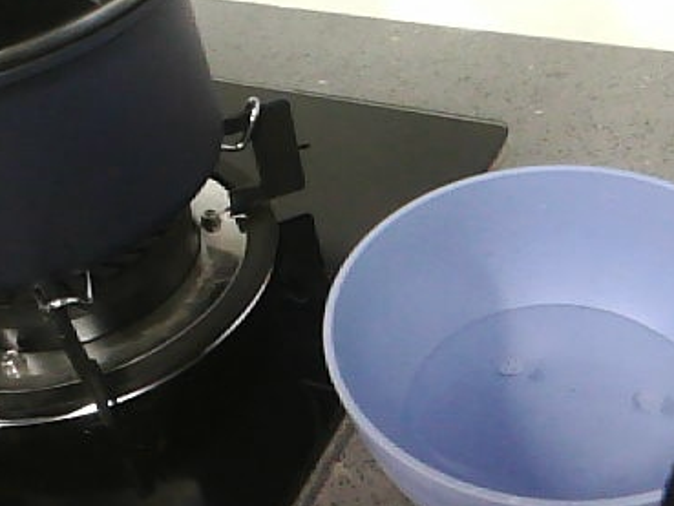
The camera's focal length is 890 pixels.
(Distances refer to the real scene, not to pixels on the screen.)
the point at (428, 176) to the point at (302, 455) straight line - 175 mm
the point at (627, 94) to the point at (625, 337) straight line - 209 mm
the point at (671, 305) to the point at (455, 384) straight line - 82 mm
distance from camera to the point at (627, 94) - 484 mm
farther from camera (the point at (625, 337) vs the point at (428, 176)) - The point at (428, 176)
